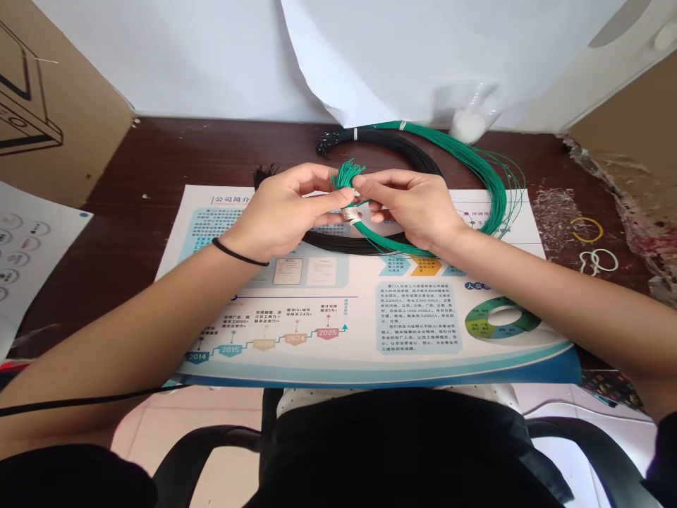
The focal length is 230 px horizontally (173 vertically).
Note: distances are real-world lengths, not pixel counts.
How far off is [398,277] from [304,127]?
31.3 centimetres

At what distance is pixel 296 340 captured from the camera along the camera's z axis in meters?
0.222

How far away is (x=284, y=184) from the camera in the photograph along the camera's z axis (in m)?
0.200

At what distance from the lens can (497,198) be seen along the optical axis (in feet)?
0.811

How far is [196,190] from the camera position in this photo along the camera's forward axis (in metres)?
0.301

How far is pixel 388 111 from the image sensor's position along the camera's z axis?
301 mm

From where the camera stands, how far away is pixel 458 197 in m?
0.268

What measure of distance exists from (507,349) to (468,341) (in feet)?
0.126

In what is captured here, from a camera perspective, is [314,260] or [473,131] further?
[473,131]

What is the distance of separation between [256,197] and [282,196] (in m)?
0.021

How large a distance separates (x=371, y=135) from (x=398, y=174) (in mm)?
150

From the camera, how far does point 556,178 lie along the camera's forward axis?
0.262m

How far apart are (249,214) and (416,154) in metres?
0.231

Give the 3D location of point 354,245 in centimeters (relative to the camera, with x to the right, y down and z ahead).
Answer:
(1.8, -1.2, 24.0)

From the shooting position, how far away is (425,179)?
0.651ft

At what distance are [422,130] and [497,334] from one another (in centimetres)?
35.0

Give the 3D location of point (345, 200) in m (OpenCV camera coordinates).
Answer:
(0.007, -0.066, 0.210)

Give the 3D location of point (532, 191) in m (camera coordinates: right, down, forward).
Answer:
(0.251, -0.108, 0.260)

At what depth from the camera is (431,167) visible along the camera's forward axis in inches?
10.47

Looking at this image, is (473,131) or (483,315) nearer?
(483,315)
